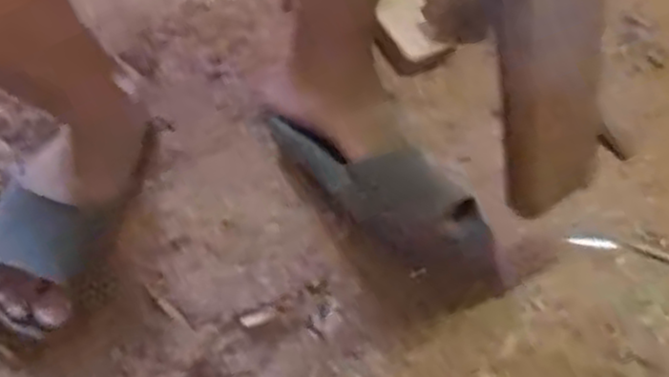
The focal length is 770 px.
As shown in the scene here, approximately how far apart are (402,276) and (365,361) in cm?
8.6

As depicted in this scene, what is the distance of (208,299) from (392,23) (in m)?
0.369

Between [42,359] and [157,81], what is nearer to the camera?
[42,359]

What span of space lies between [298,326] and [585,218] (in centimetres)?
29.4

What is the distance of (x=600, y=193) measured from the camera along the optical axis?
0.740 m

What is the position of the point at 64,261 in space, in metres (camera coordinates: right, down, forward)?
(-0.257, 0.070, 0.738)

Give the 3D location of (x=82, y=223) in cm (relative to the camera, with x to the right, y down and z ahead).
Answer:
(-24.4, 3.4, 75.3)

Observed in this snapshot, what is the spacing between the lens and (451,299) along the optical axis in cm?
70.2

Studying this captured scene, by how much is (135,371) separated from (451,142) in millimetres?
384

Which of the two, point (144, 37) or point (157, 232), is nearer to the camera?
point (157, 232)

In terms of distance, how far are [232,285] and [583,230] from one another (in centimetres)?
33.9

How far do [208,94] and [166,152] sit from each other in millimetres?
81

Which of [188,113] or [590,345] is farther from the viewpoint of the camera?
[188,113]

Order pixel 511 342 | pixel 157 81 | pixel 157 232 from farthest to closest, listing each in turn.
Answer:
pixel 157 81 → pixel 157 232 → pixel 511 342

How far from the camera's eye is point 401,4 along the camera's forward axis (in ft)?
2.828

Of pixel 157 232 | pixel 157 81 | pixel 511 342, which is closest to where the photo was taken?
pixel 511 342

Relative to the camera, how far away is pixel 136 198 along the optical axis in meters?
0.769

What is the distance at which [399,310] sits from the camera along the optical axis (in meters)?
0.707

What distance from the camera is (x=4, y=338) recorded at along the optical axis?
70.7 centimetres

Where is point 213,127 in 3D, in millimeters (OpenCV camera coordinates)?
(-127, -64, 809)

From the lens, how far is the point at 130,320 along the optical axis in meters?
0.707

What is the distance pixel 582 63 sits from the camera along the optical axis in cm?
55.0

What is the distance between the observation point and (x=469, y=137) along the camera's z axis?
80.4 cm
